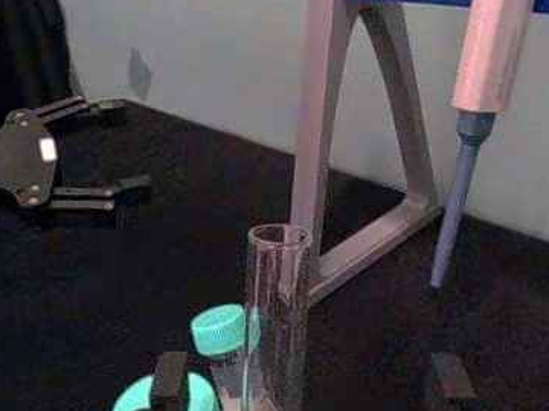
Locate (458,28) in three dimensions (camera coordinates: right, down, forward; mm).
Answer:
(137, -133, 442)

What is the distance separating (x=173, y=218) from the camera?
0.557m

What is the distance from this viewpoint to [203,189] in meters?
0.599

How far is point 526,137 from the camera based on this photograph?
1.435 feet

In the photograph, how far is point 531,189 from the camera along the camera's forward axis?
45.3 cm

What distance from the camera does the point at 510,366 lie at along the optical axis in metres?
0.352

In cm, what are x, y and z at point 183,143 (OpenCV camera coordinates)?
(-10.7, -7.4, 71.1)

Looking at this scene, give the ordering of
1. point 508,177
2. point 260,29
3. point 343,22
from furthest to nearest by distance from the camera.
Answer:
1. point 260,29
2. point 508,177
3. point 343,22

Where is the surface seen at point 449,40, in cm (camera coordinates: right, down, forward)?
(13.3, -12.7, 45.2)

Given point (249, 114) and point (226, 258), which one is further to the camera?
point (249, 114)

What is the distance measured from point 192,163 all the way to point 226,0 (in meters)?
0.178

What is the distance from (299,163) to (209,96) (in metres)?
0.369

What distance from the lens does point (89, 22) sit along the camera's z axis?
0.875m

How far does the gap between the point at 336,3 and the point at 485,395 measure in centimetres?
24.0

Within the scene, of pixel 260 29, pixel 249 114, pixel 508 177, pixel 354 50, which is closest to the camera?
pixel 508 177

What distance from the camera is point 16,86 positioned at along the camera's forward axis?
93.3 centimetres

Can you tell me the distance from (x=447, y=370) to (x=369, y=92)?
1.344 feet

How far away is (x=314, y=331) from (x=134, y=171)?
1.101 ft

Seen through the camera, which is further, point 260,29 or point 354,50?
point 260,29

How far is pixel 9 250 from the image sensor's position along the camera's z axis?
1.770ft

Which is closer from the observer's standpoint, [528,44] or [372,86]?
[528,44]

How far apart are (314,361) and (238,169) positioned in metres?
0.293

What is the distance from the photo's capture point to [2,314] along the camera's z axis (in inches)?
18.03
